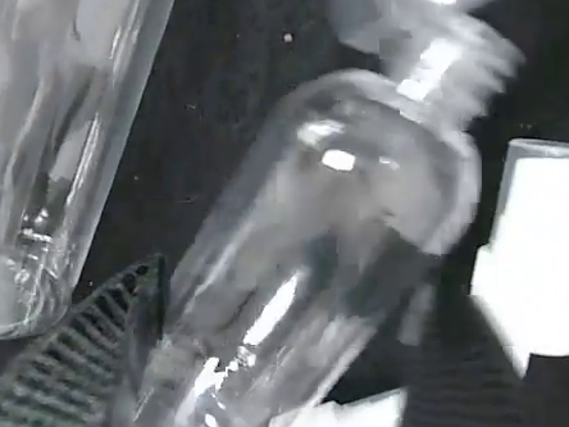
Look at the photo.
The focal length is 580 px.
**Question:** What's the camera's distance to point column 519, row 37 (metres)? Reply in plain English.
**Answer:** Seen from the camera, point column 519, row 37 lies at a depth of 0.121 metres.

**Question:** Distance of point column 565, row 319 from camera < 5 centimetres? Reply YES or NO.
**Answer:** NO.

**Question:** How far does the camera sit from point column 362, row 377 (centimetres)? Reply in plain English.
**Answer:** Point column 362, row 377 is at a depth of 14.8 centimetres.

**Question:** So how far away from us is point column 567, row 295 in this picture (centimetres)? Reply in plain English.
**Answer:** Along the camera's viewing axis, point column 567, row 295 is 12.3 centimetres out.

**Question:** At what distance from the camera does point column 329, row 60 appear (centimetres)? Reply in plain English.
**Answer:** The range from the camera to point column 329, row 60 is 12.6 centimetres.

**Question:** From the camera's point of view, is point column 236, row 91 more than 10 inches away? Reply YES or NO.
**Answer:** NO.

